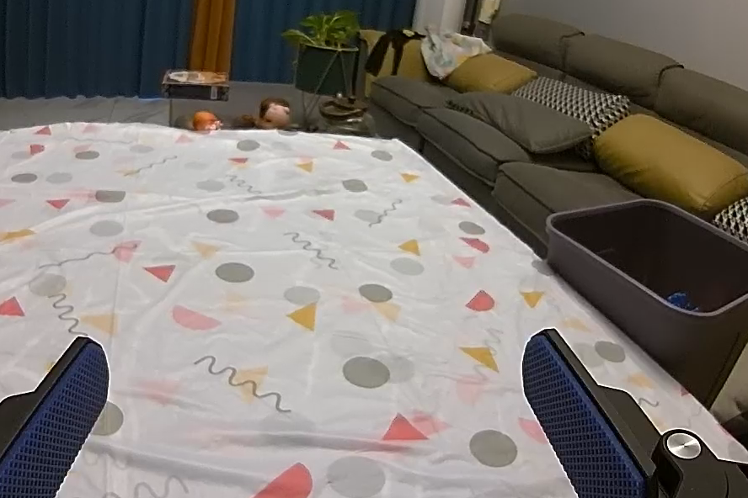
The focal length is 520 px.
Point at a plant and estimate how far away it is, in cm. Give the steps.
Position in the image: (323, 29)
Opposite edges: (286, 30), (360, 30)
Apparent size = 360 − 286 = 74 px
Real size ≈ 24.3 cm
Depth = focal length × real size / apparent size = 520 × 24.3 / 74 = 170.8 cm
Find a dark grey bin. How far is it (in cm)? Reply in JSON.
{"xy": [627, 257], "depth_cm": 58.7}
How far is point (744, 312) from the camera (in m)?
0.357
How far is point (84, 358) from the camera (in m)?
0.088
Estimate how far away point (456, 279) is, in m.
0.469
